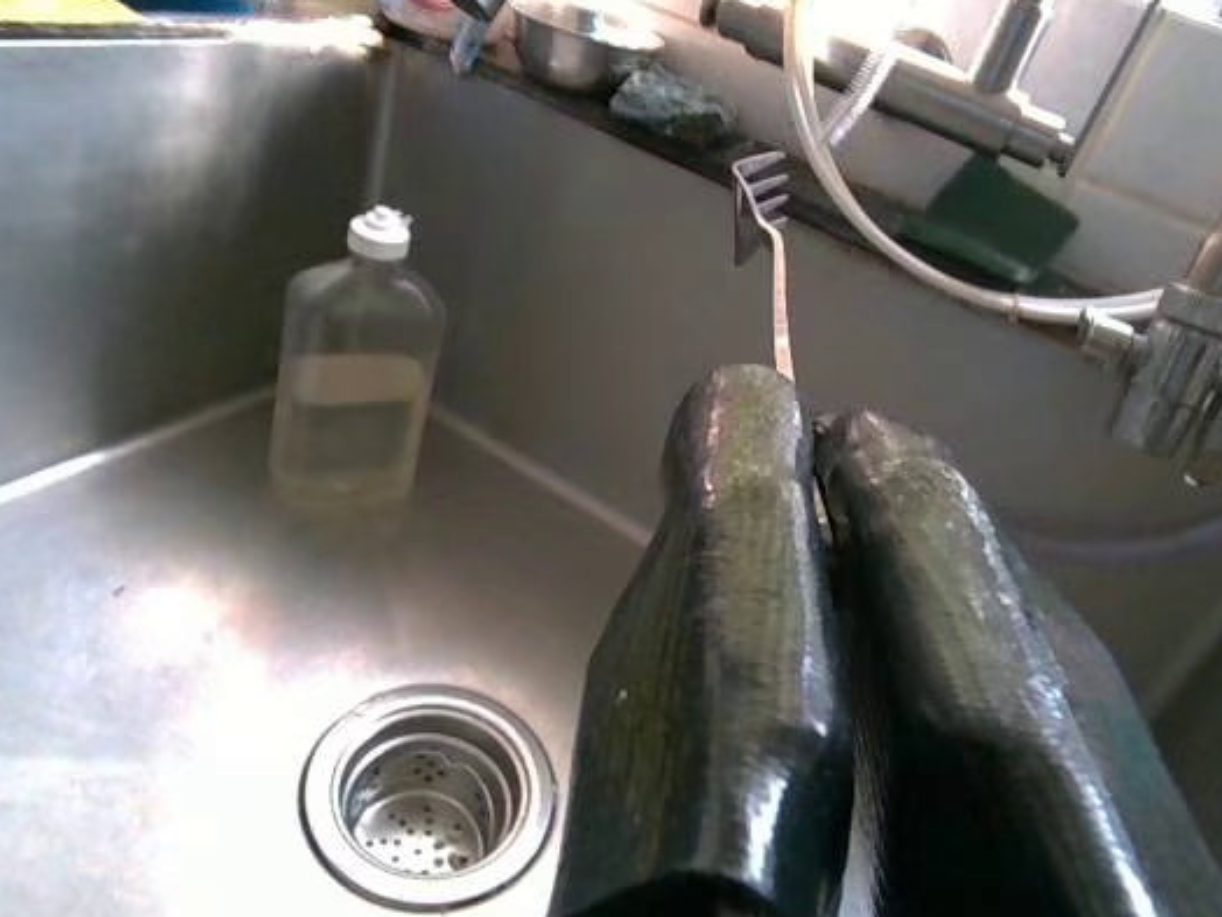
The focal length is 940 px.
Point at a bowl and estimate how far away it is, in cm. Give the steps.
Position in the image: (579, 50)
Edges: (516, 33), (638, 64)
Apparent size = √((638 - 516)² + (64 - 33)²) = 126 px
Real size ≈ 6.9 cm
Depth = focal length · real size / apparent size = 940 · 6.9 / 126 = 51.5 cm
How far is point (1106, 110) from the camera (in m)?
0.41
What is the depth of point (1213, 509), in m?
0.41
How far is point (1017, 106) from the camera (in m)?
0.41
